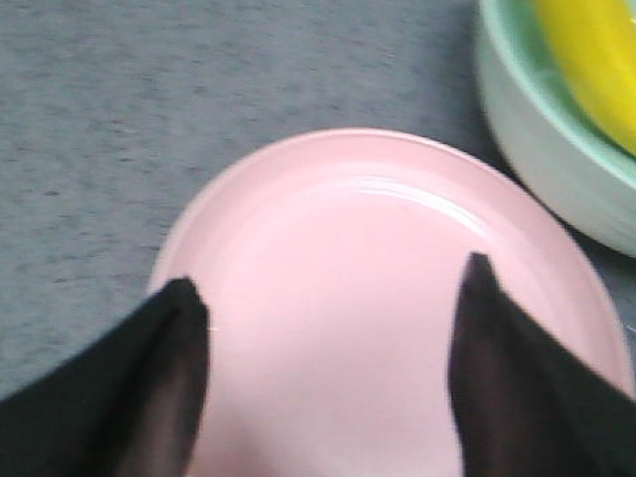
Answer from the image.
In this image, the depth of the surface at [576, 437] is roughly 8cm.
The distance between the camera and the surface at [173, 434] comes out to 10cm.
The distance from the camera to the surface at [608, 324] is 28cm.
